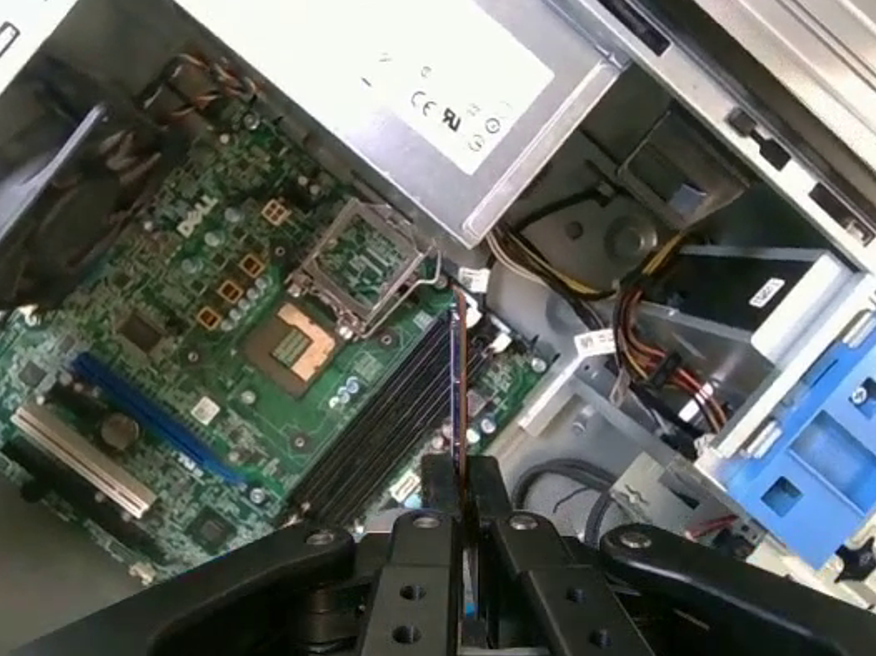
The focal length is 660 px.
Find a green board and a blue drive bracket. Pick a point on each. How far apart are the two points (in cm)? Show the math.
Green board: at (177, 307), depth ~ 35.7 cm
Blue drive bracket: at (863, 415), depth ~ 21.5 cm
Offset across the image ~ 27.9 cm
Depth offset = 35.7 - 21.5 = 14.2 cm
Straight-line distance = sqrt(offset across the image**2 + depth offset**2) = sqrt(27.9**2 + 14.2**2) = 31.3 cm
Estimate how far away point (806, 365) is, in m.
0.217
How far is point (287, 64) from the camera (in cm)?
20.9
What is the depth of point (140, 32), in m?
0.246
